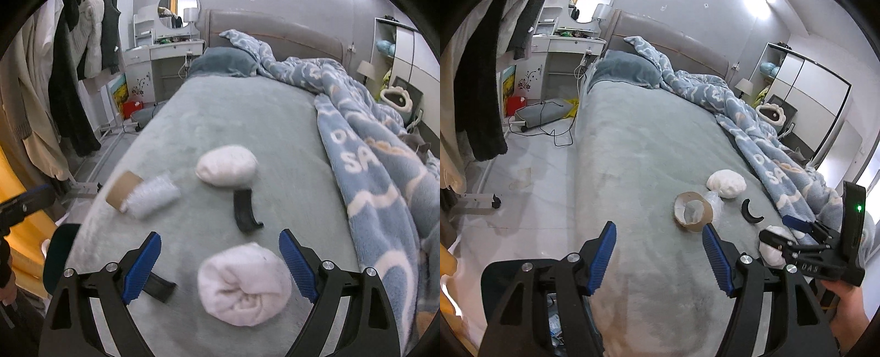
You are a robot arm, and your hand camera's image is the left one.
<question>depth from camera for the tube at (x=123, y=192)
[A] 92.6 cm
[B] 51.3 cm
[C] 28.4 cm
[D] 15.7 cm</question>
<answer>[D] 15.7 cm</answer>
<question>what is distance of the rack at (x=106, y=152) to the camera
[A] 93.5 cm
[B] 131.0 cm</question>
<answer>[A] 93.5 cm</answer>
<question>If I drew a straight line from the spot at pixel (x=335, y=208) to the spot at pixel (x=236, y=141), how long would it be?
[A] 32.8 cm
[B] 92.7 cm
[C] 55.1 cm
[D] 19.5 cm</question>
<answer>[D] 19.5 cm</answer>
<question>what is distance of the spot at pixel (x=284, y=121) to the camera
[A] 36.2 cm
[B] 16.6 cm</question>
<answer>[A] 36.2 cm</answer>
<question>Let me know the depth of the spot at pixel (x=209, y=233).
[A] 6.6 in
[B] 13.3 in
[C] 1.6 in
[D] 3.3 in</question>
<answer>[A] 6.6 in</answer>
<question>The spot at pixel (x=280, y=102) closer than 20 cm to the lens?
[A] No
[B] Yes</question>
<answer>[A] No</answer>
